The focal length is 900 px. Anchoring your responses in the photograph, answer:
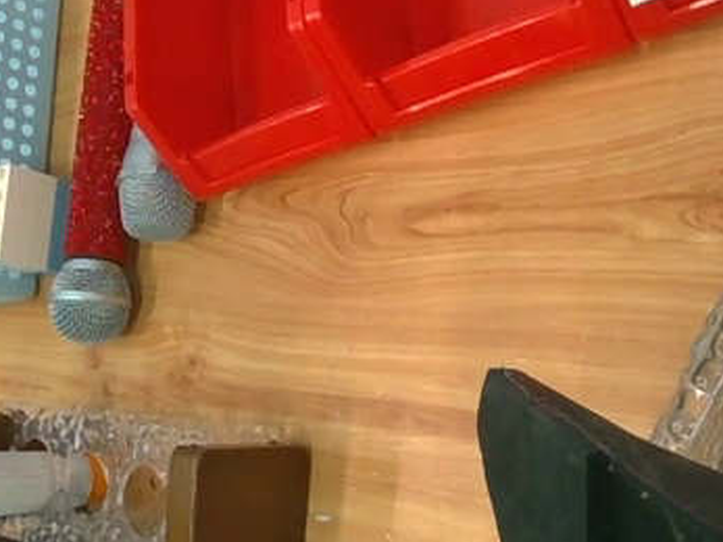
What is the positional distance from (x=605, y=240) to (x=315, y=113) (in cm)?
14.5

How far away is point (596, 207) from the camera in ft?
1.277

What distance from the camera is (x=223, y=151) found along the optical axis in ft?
1.528

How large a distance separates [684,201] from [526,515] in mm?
273

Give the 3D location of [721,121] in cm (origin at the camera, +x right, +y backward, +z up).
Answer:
(13.8, -36.7, 5.8)

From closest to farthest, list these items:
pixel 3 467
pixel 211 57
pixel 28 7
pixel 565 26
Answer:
pixel 565 26 → pixel 3 467 → pixel 211 57 → pixel 28 7

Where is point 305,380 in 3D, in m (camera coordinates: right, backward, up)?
(-0.030, -0.461, -0.056)

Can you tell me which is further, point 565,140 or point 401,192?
point 401,192

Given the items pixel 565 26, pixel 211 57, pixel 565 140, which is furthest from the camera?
pixel 211 57

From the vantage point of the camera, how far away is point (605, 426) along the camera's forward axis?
11.5cm

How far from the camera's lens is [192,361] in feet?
1.675

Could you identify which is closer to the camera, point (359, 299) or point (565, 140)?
point (565, 140)

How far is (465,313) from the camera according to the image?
0.417 metres

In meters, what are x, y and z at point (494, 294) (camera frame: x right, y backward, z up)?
(0.058, -0.409, -0.011)

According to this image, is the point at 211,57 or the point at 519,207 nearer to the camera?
the point at 519,207

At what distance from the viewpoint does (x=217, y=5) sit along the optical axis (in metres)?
0.522

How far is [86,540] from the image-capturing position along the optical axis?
1.461 feet

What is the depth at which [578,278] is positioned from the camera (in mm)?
389

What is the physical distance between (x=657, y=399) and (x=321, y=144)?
19.1 cm

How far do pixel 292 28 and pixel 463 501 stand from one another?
223 millimetres

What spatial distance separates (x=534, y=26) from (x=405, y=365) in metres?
0.162

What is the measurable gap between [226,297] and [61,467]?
0.130 metres

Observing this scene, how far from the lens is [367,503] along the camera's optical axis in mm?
429
